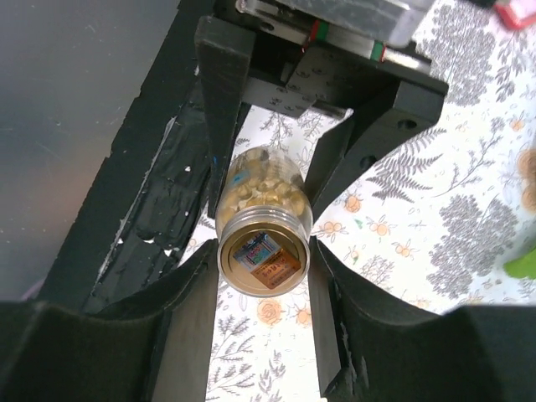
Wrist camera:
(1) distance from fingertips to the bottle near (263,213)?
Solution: roughly 17 mm
